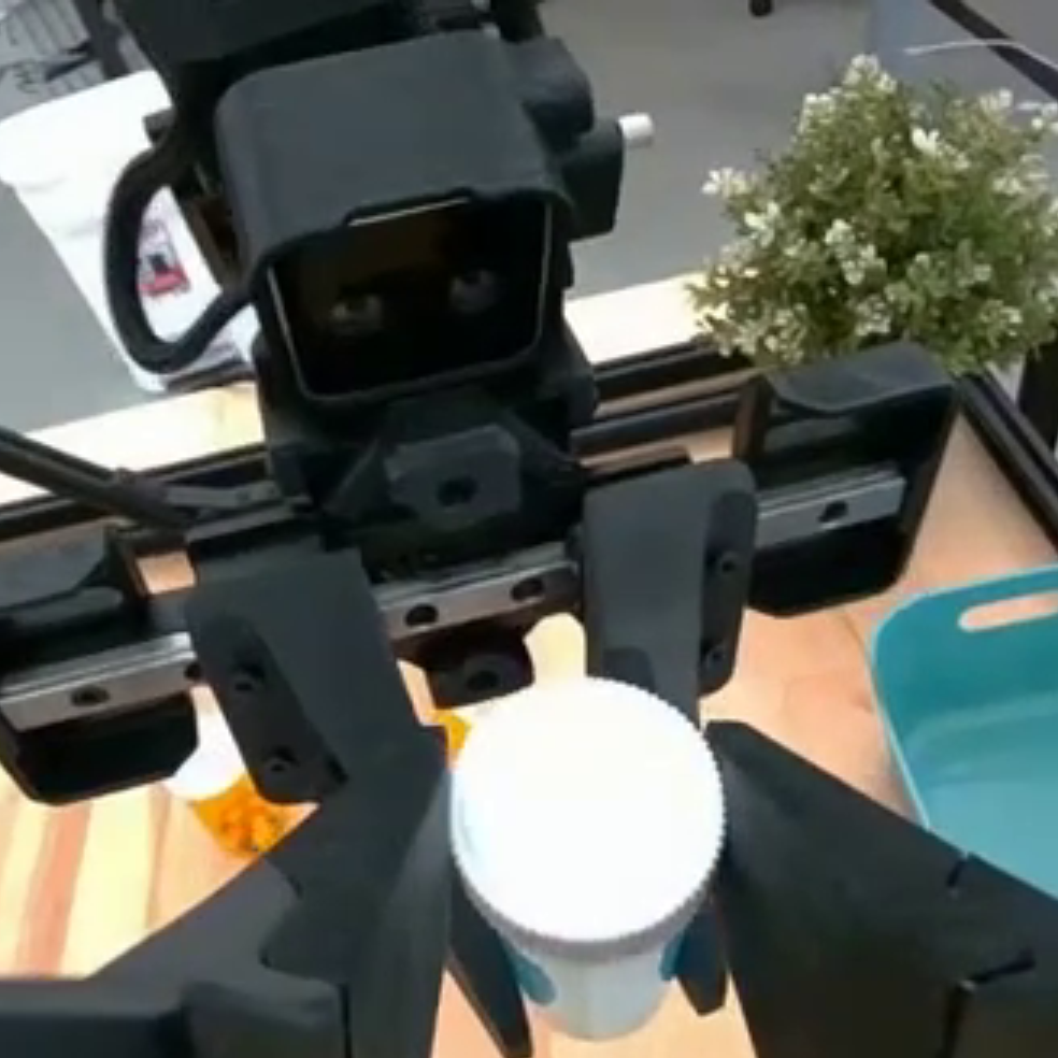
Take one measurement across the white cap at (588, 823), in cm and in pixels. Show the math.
True size ≈ 2.6 cm
Edges: (588, 678), (588, 956)
Apparent size = 956 − 678 = 278 px
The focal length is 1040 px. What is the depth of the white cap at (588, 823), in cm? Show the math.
Depth = focal length × true size ÷ apparent size = 1040 × 2.6 ÷ 278 = 9.7 cm
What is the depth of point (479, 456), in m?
0.180
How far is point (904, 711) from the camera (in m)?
0.473
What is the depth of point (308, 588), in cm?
16.2
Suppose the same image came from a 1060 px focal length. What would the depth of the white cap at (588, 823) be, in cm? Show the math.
Depth = focal length × true size ÷ apparent size = 1060 × 2.6 ÷ 278 = 9.9 cm
